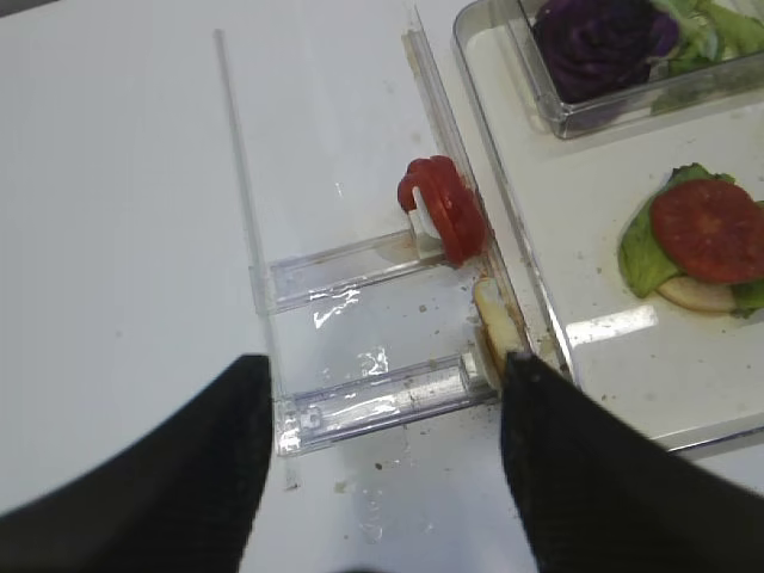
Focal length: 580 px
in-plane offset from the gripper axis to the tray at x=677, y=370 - 19.2 cm right; 13.7 cm down
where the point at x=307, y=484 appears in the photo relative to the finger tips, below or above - below
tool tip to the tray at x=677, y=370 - 32.5 cm
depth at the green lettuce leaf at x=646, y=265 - 39.3 cm
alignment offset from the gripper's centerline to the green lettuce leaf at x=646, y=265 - 17.7 cm right; 7.8 cm down
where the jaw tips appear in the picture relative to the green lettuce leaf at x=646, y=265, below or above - below
